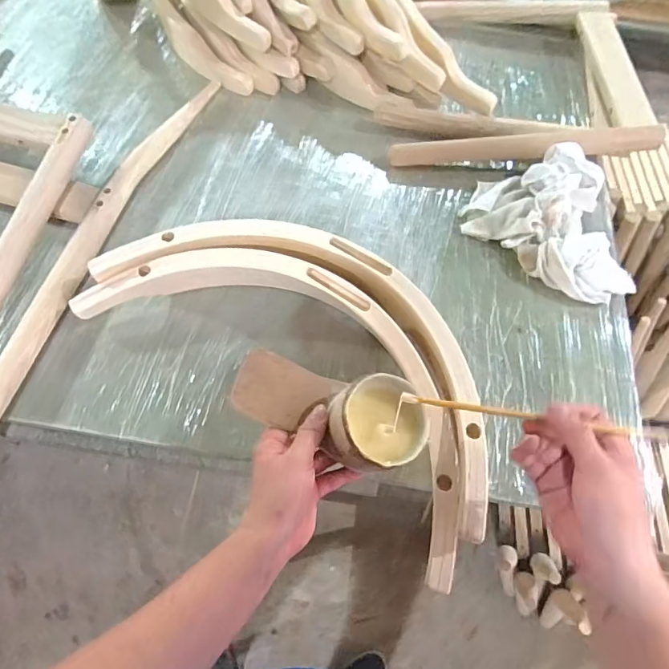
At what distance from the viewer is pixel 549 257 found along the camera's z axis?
2.141 feet

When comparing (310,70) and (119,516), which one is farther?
(119,516)

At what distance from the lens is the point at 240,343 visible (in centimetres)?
60.6

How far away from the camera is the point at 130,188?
711 mm

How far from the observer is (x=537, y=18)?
3.167 ft

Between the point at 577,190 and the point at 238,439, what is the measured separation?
1.879 feet

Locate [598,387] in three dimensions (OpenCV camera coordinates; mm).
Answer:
(328, 66, 594)

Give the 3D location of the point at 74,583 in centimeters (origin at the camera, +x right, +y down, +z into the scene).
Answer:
(-63.9, 61.1, 117.6)

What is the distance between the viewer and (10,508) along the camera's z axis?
127.1cm

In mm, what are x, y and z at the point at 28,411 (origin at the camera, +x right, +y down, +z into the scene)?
(-360, 90, 564)

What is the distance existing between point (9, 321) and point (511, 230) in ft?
2.27

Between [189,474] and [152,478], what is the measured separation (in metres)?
0.11

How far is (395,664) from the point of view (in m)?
1.12

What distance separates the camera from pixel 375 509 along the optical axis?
1258mm

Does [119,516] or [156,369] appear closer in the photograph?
[156,369]

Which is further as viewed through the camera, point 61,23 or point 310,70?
point 61,23

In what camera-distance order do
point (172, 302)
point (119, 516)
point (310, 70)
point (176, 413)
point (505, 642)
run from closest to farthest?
point (176, 413)
point (172, 302)
point (310, 70)
point (505, 642)
point (119, 516)

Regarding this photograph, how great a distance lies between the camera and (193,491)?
1.28 metres

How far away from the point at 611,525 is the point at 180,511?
117.0 centimetres

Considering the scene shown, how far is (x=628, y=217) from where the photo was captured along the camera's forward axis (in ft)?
4.22

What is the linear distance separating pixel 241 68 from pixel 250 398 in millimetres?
663

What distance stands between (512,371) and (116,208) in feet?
1.94

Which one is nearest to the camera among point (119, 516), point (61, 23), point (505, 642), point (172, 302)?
point (172, 302)
